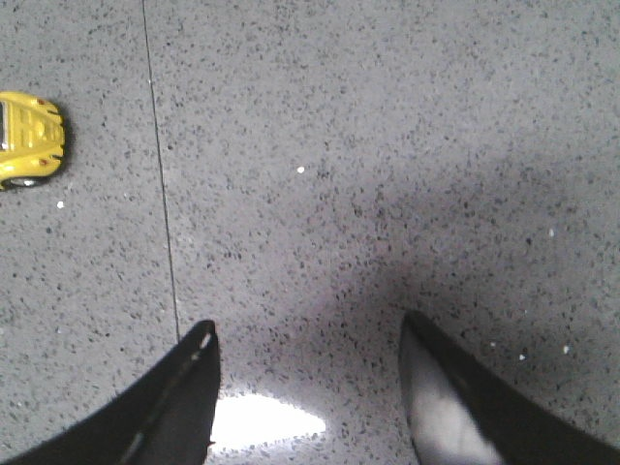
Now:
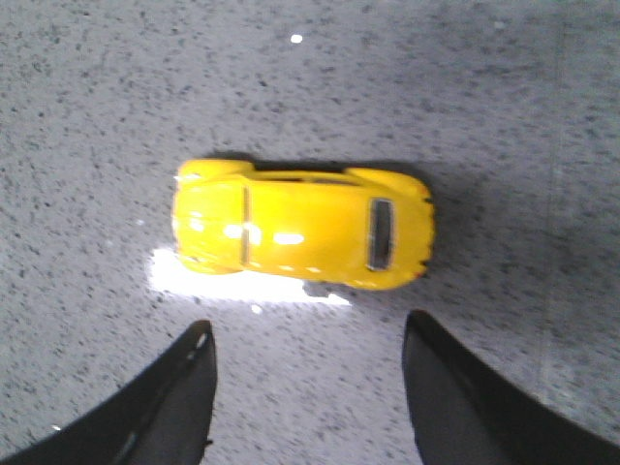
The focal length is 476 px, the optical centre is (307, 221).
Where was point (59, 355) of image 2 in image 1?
out of view
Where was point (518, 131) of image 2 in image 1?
[121, 61]
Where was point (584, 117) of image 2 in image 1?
[162, 44]
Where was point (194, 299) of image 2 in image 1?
out of view
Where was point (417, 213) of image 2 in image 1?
[33, 116]
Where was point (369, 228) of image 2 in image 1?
out of view
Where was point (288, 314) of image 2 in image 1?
out of view
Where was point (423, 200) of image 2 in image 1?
[45, 110]
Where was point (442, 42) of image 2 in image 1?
[62, 18]
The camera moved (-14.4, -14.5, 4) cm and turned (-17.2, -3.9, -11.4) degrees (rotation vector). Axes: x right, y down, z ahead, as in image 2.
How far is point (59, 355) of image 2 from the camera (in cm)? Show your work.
Match in image 1: out of view, so can't triangulate
Estimated depth ≈ 22.8 cm
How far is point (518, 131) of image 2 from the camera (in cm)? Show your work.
Match in image 1: (121, 61)
Lens distortion: small
Without the rotation = (121, 61) rotated by (17.2, 3.9, 11.4) degrees = (184, -153)
Parallax in x = 184 − 518 = -334 px
Pixels from centre = 184 − 307 = -123 px
Depth = (focal length × move right − pixels from centre × move ahead) / parallax = (476 × (-14.4) − (-123) × 4) / (-334) = (-6854.4 − (-492)) / (-334) = -6362.4 / (-334) = 19.0 cm
